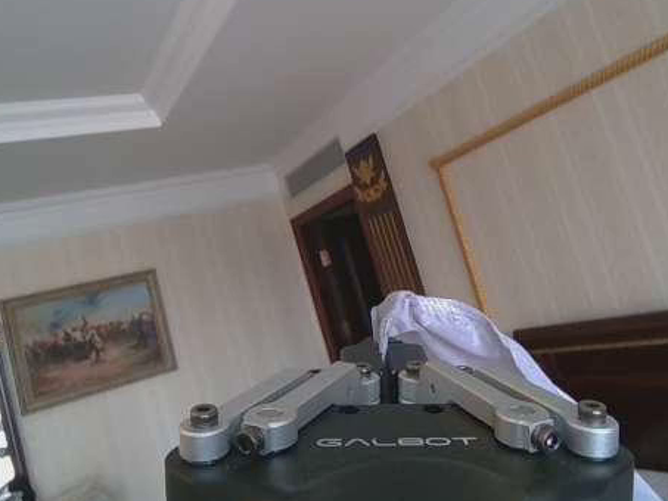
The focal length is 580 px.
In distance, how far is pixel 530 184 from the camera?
2.218 m

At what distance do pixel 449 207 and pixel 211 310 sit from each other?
1731mm

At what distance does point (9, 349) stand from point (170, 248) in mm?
1007

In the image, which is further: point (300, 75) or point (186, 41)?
point (300, 75)

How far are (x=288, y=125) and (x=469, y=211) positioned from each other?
1.266 m

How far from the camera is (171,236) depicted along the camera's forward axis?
11.798 ft

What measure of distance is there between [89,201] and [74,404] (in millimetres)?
1140

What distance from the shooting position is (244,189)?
3.890 m

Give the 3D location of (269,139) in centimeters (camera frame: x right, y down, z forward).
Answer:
(-38.4, -66.5, 343.9)

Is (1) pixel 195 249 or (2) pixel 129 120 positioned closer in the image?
(2) pixel 129 120

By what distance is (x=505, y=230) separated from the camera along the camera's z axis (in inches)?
93.40

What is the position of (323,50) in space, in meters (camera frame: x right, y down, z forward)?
(-0.042, -0.833, 2.378)

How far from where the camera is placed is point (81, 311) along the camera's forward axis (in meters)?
3.265

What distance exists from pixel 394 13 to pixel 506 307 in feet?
4.238

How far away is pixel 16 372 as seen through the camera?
10.043 ft

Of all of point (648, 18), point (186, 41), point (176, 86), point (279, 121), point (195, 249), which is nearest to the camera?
point (648, 18)

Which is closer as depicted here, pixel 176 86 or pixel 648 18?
pixel 648 18

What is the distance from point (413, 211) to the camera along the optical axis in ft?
9.341

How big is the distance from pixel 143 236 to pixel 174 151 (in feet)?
2.194

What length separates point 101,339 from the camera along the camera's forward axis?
328.5 centimetres

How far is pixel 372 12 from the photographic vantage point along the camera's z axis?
2145 mm

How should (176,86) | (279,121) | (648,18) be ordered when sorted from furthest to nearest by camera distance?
(279,121) → (176,86) → (648,18)

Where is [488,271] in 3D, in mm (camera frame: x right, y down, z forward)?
(671, 91, 2506)
